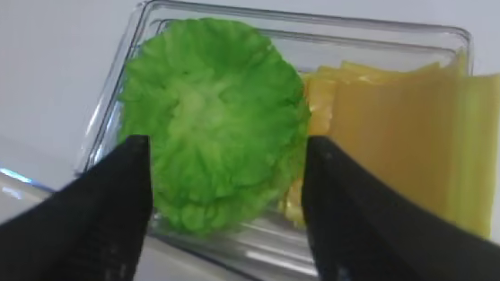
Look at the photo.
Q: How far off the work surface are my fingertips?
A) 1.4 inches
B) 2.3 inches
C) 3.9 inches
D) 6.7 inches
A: D
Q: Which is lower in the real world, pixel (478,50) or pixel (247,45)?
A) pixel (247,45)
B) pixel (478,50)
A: B
